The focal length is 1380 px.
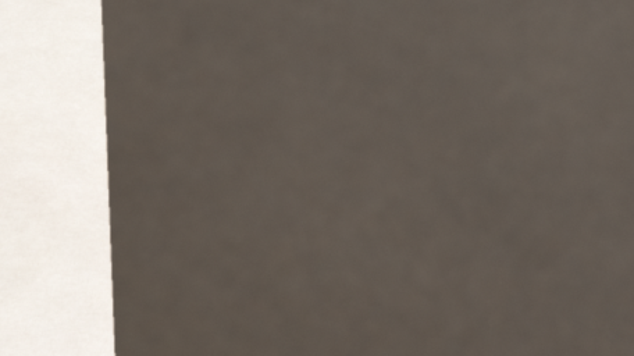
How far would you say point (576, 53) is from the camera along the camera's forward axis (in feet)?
1.25

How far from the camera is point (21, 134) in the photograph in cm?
293.3

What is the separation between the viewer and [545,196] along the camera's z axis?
0.41 metres

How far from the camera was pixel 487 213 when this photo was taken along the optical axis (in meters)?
0.41

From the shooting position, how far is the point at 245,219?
441 millimetres

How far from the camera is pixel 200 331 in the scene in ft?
1.53

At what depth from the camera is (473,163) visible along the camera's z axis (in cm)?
40.7

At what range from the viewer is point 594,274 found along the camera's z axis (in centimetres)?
41.2
